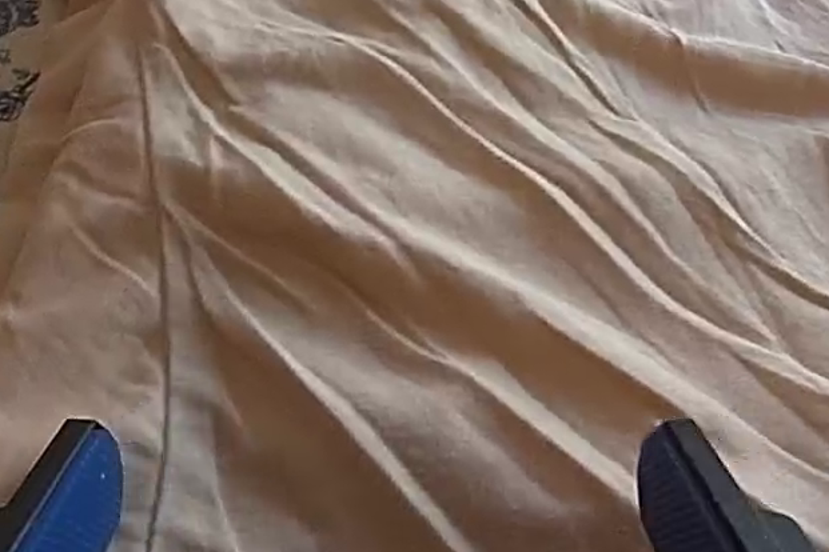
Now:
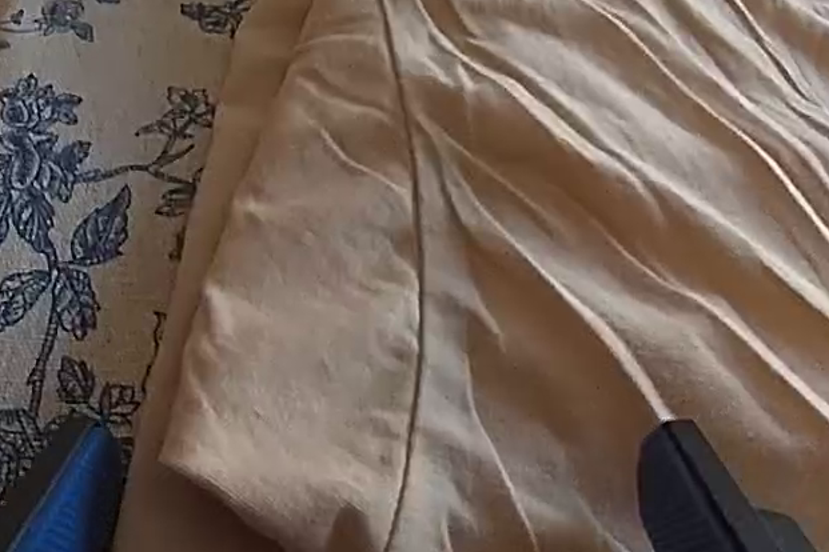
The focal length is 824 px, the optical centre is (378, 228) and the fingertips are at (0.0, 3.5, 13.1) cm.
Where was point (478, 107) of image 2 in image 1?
[224, 186]
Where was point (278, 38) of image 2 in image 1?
[50, 125]
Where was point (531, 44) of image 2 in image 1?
[296, 103]
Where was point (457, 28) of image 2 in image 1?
[218, 96]
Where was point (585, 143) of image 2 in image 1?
[337, 210]
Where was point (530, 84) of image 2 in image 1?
[286, 151]
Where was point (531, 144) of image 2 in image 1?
[278, 220]
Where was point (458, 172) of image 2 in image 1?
[206, 258]
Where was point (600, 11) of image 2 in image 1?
[373, 55]
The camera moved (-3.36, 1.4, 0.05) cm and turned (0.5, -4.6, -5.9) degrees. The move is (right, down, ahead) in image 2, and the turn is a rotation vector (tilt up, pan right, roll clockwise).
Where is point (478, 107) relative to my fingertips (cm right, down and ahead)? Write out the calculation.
In image 1: (224, 186)
Lens distortion: small
Without the rotation = (224, 186) rotated by (-0.5, 4.6, 5.9) degrees = (296, 182)
Parallax in x = 296 - 478 = -182 px
Pixels from centre = 296 - 378 = -82 px
Depth = (focal length × move right - pixels from centre × move ahead) / parallax = (824 × (-3.36) - (-82) × 0.05) / (-182) = (-2768.64 - (-4.1)) / (-182) = -2764.54 / (-182) = 15.2 cm
Right of the camera = (x - centre x) × depth / focal length = (478 - 378) × 15.2 / 824 = 1.8 cm
Down from the camera = (y - centre y) × depth / focal length = (107 - 228) × 15.2 / 824 = -2.2 cm
From the fingertips = (right, down, depth) - fingertips = (1.8, -2.2, 15.2) - (0.0, 3.5, 13.1) = (1.8, -5.7, 2.1) cm
Is that point where the fingertips would close? no
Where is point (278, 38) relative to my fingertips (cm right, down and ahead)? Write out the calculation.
In image 1: (50, 125)
Lens distortion: too large to triangulate
Estimated depth ≈ 17.7 cm
Right of the camera = (x - centre x) × depth / focal length = (278 - 378) × 17.7 / 824 = -2.1 cm
Down from the camera = (y - centre y) × depth / focal length = (38 - 228) × 17.7 / 824 = -4.1 cm
From the fingertips = (right, down, depth) - fingertips = (-2.1, -4.1, 17.7) - (0.0, 3.5, 13.1) = (-2.1, -7.6, 4.6) cm
Is that point where the fingertips would close? no
